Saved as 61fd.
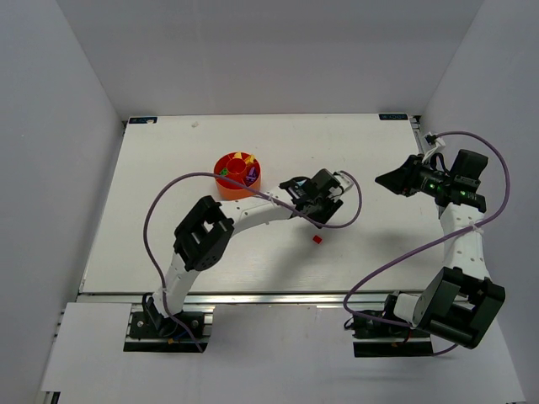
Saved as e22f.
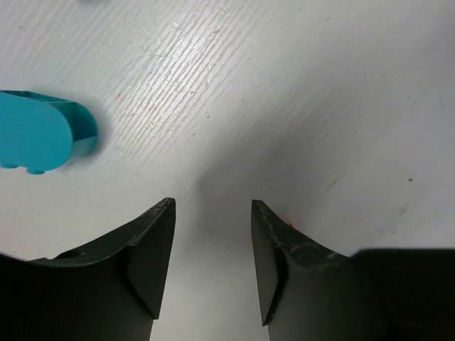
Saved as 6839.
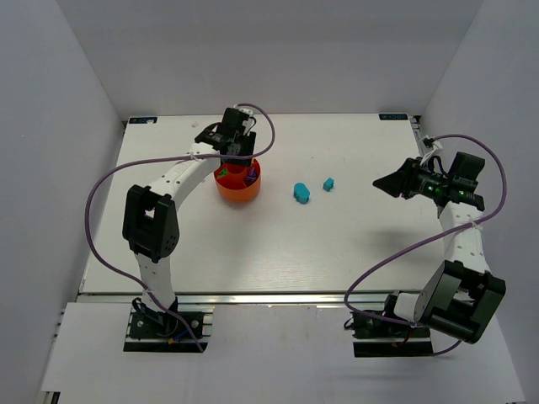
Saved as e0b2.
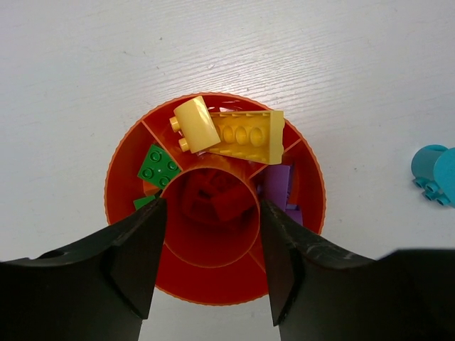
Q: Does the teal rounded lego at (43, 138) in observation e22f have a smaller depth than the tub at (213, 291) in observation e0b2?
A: Yes
